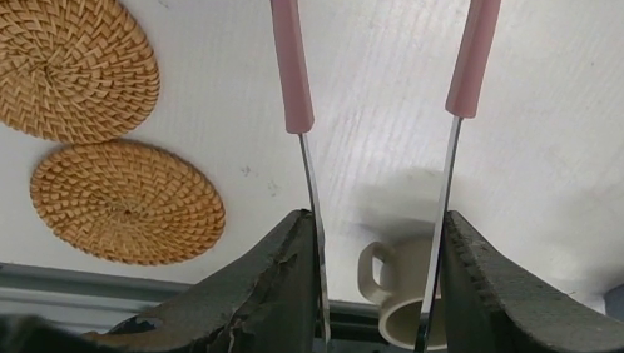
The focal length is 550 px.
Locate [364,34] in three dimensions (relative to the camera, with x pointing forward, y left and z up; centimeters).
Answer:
(24.6, -2.4, 6.5)

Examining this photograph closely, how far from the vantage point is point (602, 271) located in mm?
376

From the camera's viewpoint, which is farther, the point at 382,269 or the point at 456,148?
the point at 382,269

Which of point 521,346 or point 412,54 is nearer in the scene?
point 521,346

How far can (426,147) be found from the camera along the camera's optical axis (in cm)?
29.5

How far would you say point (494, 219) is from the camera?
33.8cm

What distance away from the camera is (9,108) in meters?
0.282

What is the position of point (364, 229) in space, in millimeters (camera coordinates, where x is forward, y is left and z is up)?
(348, -34, -34)

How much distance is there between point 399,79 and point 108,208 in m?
0.186

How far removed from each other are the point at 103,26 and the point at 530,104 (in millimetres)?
207

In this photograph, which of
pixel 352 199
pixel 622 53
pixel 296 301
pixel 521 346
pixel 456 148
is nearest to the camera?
pixel 521 346

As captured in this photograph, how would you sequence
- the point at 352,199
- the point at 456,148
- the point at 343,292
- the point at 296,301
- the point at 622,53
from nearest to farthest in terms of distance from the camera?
the point at 296,301
the point at 622,53
the point at 456,148
the point at 352,199
the point at 343,292

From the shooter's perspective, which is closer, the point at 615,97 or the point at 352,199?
the point at 615,97

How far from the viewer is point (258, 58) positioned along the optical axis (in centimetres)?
25.9

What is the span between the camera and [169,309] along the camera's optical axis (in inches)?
3.36

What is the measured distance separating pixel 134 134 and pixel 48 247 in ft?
0.397

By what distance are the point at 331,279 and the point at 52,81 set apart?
0.711 ft

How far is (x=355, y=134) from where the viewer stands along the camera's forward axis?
0.952 ft

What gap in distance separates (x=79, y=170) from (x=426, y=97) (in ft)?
0.627

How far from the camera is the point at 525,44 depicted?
24.5 cm

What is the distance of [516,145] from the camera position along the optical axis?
0.956 feet

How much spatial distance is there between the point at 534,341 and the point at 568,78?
0.236 m

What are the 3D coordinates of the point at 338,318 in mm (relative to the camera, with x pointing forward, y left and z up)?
(440, -23, -113)
